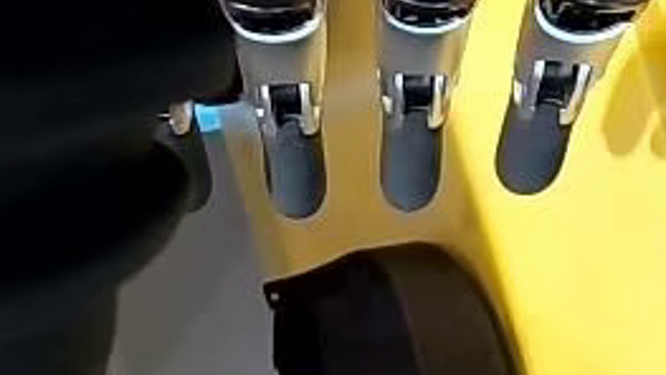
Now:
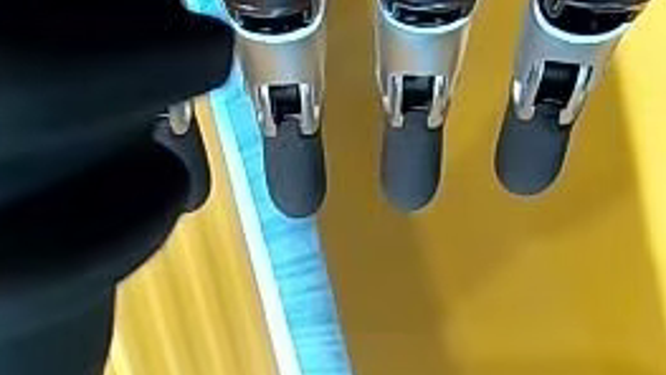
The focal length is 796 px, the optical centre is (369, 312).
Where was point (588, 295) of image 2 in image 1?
out of view
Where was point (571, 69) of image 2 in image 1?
on the gripper
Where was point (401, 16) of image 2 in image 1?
on the gripper
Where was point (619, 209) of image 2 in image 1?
out of view
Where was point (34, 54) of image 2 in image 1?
on the gripper
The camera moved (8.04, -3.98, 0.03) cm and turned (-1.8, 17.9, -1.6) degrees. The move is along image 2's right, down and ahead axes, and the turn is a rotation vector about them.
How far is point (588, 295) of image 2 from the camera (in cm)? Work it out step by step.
In image 1: out of view, so can't triangulate
Depth ~ 46.6 cm
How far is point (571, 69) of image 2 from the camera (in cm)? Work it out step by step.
In image 1: it moves with the camera, so can't triangulate
Depth ~ 13.6 cm
